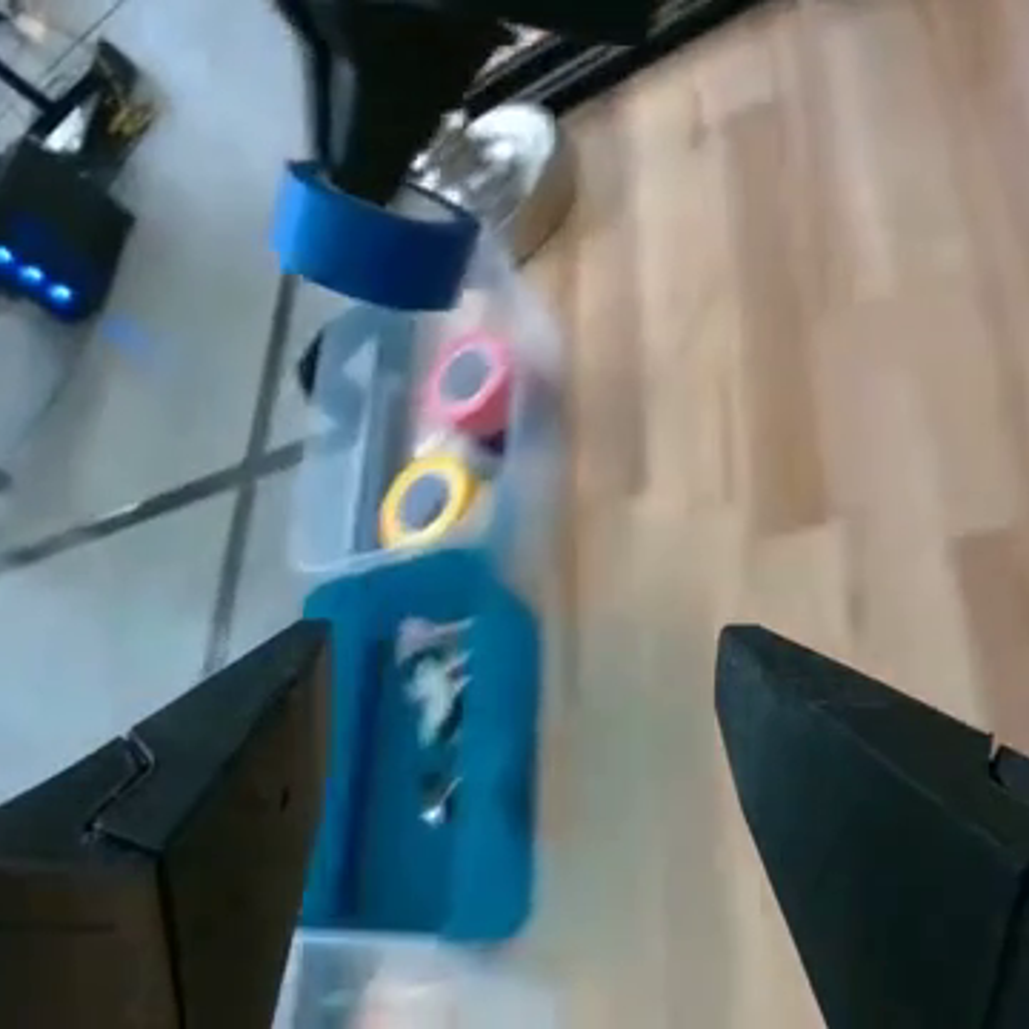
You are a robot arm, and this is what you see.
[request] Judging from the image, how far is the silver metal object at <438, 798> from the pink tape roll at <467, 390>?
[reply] Somewhere around 229 millimeters.
